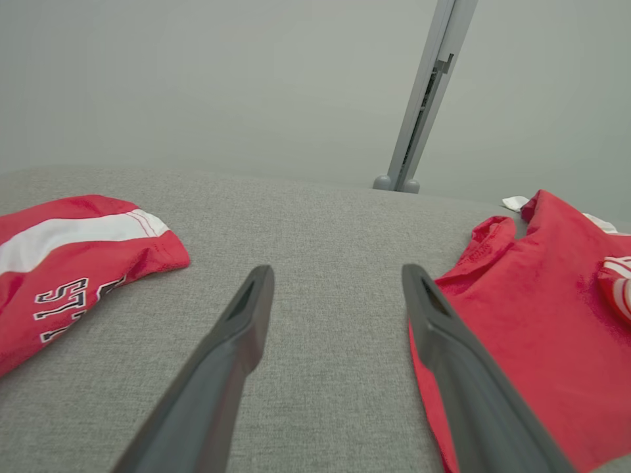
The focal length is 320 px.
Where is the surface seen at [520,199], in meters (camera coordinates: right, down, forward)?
(0.296, -0.054, 0.439)

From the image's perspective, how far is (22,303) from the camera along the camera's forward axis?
18.0 centimetres

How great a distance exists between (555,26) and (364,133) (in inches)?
16.02

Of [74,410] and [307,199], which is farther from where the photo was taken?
[307,199]

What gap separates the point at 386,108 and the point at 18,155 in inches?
29.96

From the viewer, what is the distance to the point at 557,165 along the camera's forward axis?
29.05 inches

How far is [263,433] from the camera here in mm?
158

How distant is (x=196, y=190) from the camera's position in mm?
349

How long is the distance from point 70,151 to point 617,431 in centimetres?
91.0

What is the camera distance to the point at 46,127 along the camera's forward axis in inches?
26.30

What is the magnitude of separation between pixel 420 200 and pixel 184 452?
0.40 m

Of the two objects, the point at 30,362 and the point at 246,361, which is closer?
the point at 246,361

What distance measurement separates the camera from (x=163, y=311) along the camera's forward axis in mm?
211

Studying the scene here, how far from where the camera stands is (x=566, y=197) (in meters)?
0.79

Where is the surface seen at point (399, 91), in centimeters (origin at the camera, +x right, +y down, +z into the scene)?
(17.0, -28.9, 64.2)

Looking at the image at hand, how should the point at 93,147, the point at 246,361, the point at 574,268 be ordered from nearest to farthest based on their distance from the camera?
the point at 246,361 < the point at 574,268 < the point at 93,147

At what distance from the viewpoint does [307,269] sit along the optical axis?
0.26 meters

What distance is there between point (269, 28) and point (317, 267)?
505mm

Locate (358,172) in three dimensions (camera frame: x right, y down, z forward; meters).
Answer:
(0.102, -0.147, 0.747)

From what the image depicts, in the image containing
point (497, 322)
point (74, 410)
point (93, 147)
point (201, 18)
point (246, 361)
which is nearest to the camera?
point (246, 361)

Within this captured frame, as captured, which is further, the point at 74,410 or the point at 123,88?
the point at 123,88

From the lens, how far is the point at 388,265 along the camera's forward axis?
0.888 ft

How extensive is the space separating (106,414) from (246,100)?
0.60 m
